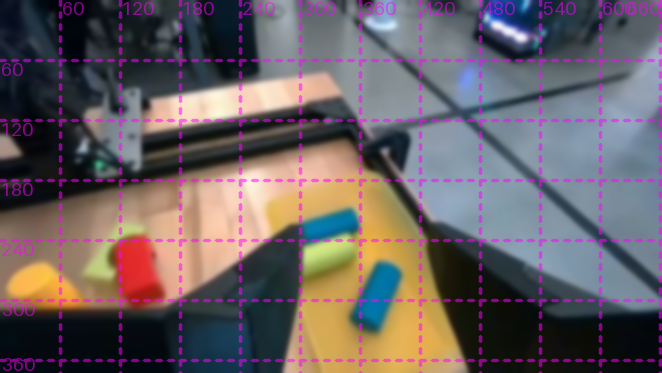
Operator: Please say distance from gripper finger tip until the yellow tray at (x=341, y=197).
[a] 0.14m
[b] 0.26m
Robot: [b]
